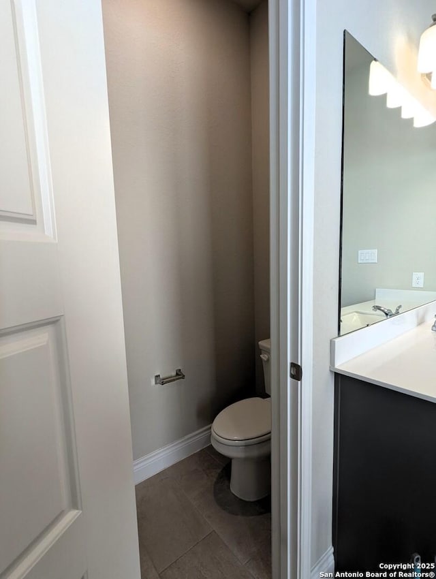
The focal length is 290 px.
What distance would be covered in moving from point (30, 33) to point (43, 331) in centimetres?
43

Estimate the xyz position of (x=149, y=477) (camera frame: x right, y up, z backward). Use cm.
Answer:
(-41, -112, -171)

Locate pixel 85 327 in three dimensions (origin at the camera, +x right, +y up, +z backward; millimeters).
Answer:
(-232, -67, -507)

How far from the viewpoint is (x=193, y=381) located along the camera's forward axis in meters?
1.88

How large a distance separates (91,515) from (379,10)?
188 centimetres

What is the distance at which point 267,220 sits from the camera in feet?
6.53

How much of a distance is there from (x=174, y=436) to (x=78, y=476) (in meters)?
1.45

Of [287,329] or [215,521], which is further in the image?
[215,521]

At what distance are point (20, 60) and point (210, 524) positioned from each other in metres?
1.80

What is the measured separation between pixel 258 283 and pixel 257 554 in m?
1.47

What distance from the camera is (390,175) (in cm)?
149

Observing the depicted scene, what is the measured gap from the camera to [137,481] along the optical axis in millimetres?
1671

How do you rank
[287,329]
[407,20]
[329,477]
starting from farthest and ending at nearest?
[407,20]
[329,477]
[287,329]

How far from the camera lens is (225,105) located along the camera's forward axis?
1860mm

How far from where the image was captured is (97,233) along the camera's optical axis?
0.52 metres

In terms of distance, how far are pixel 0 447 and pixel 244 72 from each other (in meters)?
2.32

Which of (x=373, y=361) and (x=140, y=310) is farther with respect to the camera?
(x=140, y=310)

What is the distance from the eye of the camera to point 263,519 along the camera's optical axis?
1438 millimetres

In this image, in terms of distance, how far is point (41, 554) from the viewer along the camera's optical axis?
17.7 inches

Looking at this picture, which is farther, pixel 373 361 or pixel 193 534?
pixel 193 534

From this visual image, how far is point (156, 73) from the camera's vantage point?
5.07 ft

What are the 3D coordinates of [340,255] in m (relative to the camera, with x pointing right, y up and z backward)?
(0.46, 0.13, -1.08)

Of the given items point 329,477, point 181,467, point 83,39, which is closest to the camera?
point 83,39
